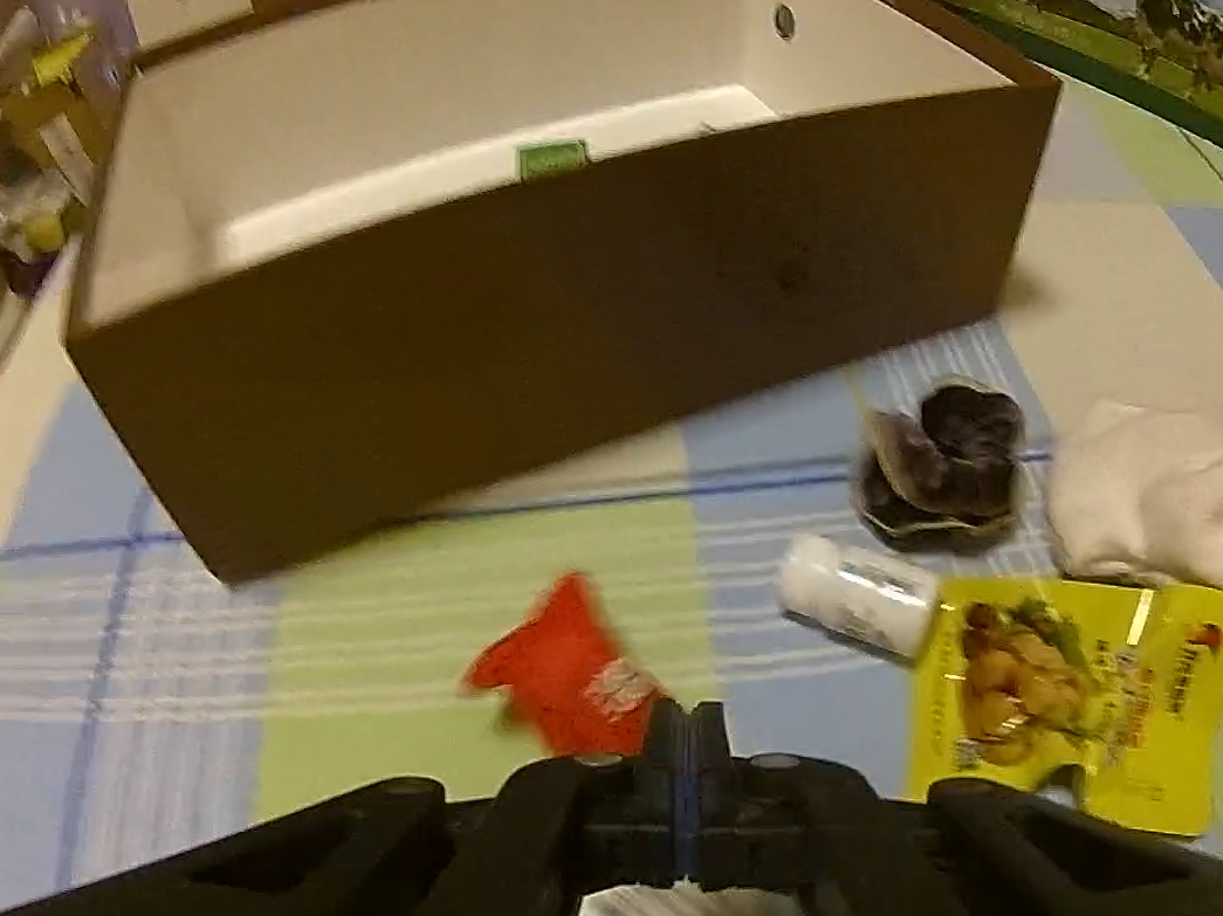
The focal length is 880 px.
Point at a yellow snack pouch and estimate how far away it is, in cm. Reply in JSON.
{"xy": [1080, 702], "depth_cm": 23.2}
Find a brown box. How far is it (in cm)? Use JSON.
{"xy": [542, 328], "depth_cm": 26.0}
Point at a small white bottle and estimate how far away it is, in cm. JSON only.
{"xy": [858, 591], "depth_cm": 25.4}
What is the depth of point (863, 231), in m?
0.29
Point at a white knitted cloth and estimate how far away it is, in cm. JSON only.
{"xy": [1162, 503], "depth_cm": 25.5}
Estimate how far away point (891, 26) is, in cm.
34.6
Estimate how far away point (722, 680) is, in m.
0.26
